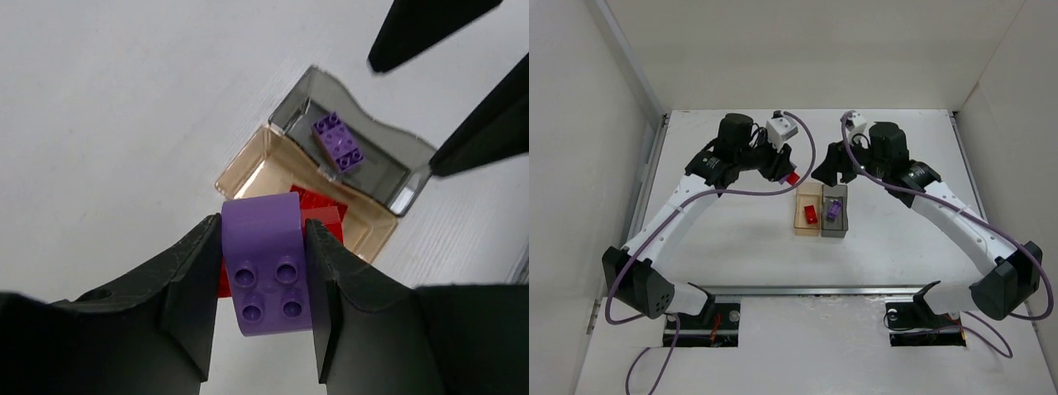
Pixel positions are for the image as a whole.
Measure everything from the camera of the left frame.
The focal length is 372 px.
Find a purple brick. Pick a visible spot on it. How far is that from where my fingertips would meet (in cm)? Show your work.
Where the fingertips would meet: pixel (263, 225), depth: about 14.9 cm
Purple brick: pixel (264, 279), depth: about 14.7 cm
Ahead = object depth - fingertip depth = 14.7 - 14.9 = -0.2 cm
Right of the fingertips: about 0.0 cm
Down from the fingertips: about 2.1 cm
Straight-line distance = sqrt(ahead^2 + right^2 + down^2) = sqrt((-0.2)^2 + 0.0^2 + 2.1^2) = 2.1 cm
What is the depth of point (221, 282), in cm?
15.0
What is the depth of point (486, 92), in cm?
44.3
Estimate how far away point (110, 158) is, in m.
0.412
